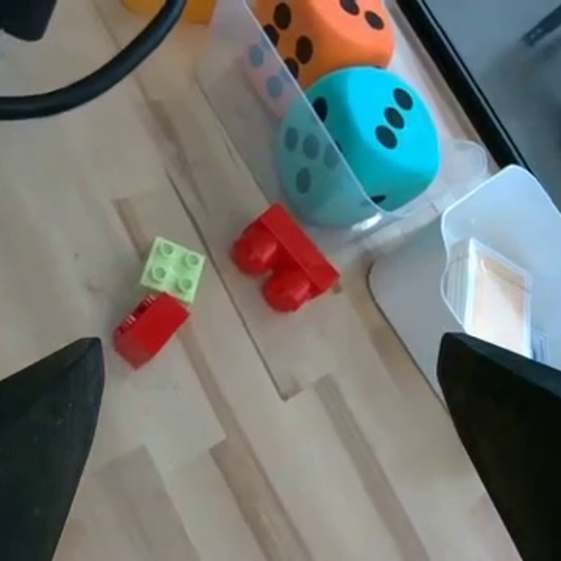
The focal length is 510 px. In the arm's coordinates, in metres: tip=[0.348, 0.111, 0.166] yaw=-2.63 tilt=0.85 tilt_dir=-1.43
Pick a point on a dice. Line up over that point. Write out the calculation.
Dice: at (356, 133)
Going straight down, the gripper lands at: (127, 444)
Offset right in the picture ~ 0.108 m
Offset up in the picture ~ 0.176 m
Picture right, in the arm's axes = (cos(yaw), sin(yaw)) = (cos(-2.63), sin(-2.63)) = (-0.872, -0.490)
Picture up, in the arm's axes = (-sin(yaw), cos(yaw)) = (0.490, -0.872)
Move = offset right * picture right + offset up * picture up = 0.108 * (-0.872, -0.490) + 0.176 * (0.490, -0.872) = (-0.008, -0.206) m
New position = tip + move = (0.348, 0.111) + (-0.008, -0.206) = (0.340, -0.095) m
Length of the move = sqrt((-0.008)**2 + (-0.206)**2) = 0.206 m
Already lined up (within 0.02 m)? 0.206 >= 0.02, so no
